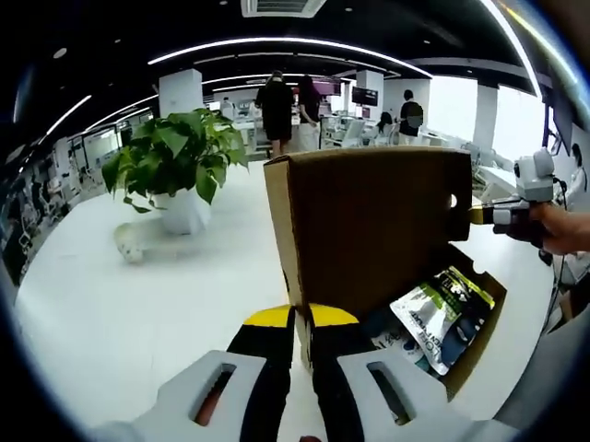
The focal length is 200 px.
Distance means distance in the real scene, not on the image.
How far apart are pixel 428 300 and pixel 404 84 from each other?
7139 millimetres

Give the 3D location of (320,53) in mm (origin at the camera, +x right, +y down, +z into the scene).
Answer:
(502, -4527, 3868)

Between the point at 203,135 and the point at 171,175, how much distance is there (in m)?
0.103

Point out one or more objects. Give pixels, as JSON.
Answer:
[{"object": "round white table", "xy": [138, 304]}, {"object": "leafy potted plant", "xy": [175, 161]}, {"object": "brown cardboard shoe box", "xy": [470, 336]}]

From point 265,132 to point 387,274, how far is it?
2.839m

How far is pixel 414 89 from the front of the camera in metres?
4.370

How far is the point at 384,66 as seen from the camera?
14.159ft

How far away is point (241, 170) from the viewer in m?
0.839

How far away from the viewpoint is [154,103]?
3.362 m

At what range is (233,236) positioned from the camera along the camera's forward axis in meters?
0.438

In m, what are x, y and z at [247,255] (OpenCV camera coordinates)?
(-0.111, 0.073, 0.385)

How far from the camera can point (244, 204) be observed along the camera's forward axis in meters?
0.565

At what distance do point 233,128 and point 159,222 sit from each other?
1.175ft

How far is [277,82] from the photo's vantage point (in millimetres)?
2146

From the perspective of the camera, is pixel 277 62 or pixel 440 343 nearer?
pixel 440 343

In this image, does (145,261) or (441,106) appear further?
(441,106)

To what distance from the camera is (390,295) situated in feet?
0.718

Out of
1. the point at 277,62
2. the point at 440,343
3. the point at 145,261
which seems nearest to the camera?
the point at 440,343
